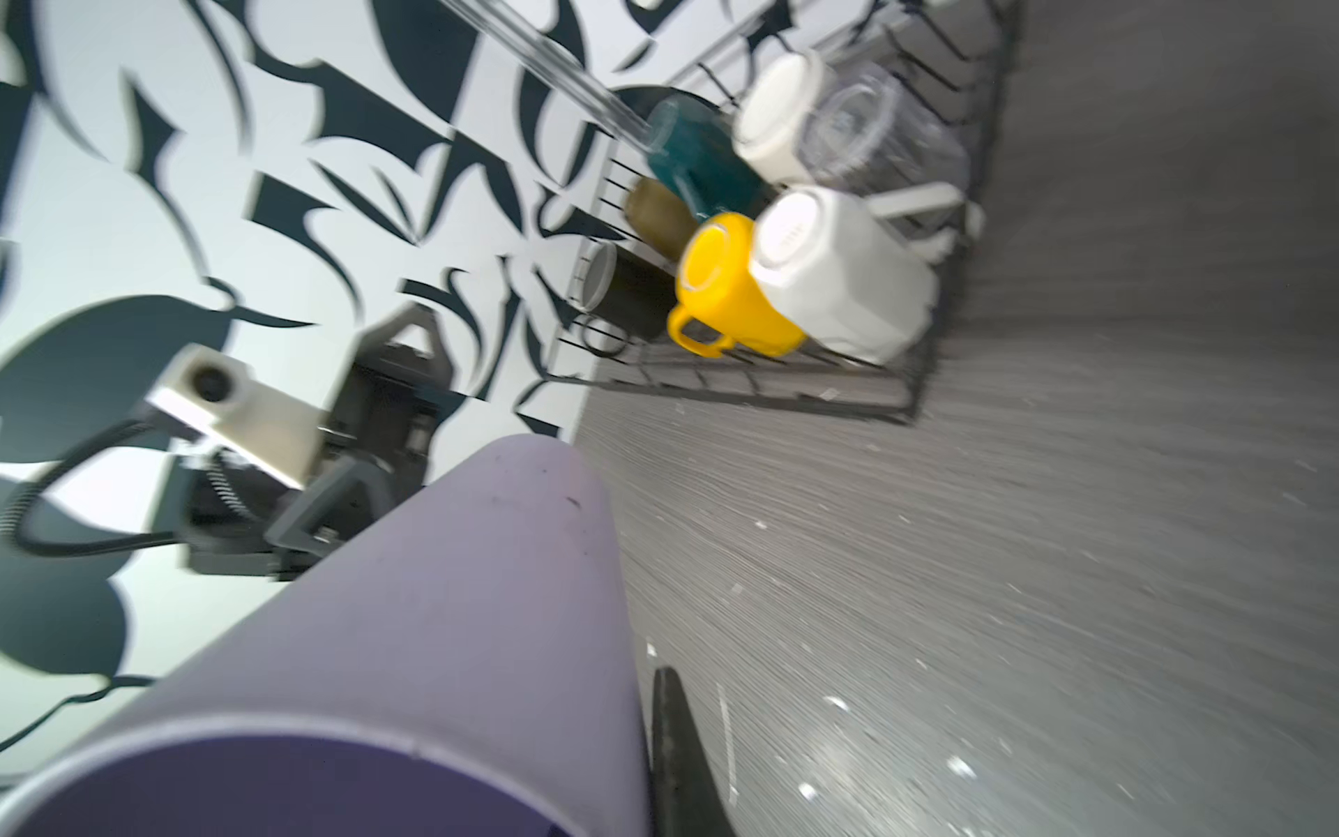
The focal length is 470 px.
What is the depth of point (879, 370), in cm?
35.4
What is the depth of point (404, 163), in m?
0.608
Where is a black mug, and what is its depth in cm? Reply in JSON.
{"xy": [622, 291], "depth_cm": 48.7}
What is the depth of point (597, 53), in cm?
65.7
